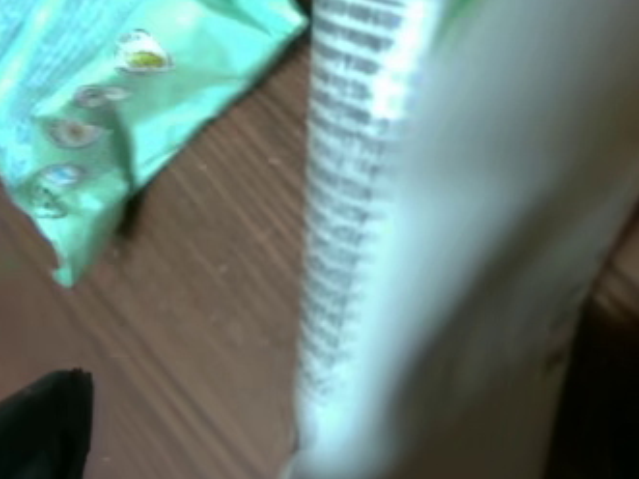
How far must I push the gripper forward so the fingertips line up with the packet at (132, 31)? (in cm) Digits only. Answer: 5.6
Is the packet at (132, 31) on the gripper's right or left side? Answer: left
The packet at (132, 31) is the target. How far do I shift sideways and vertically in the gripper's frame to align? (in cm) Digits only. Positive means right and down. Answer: [-4.6, -4.5]
